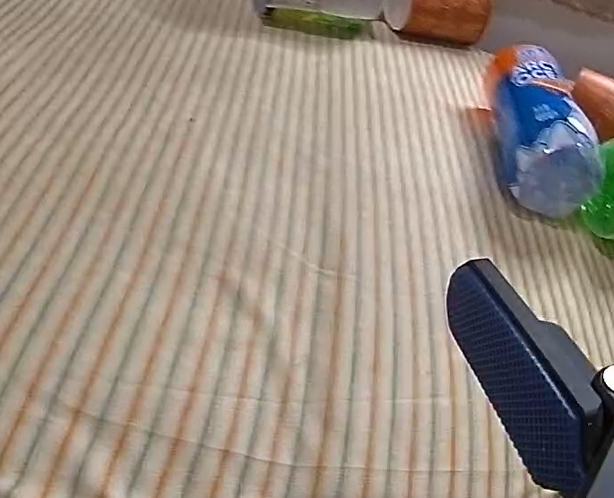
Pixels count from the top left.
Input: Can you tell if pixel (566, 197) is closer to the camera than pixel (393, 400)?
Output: No
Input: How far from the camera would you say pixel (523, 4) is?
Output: Approximately 49.3 cm
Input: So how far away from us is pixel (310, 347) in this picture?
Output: Approximately 23.7 cm
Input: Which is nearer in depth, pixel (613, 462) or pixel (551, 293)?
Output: Pixel (613, 462)
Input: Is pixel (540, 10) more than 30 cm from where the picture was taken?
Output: Yes
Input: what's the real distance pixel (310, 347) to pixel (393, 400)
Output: Approximately 4.3 cm
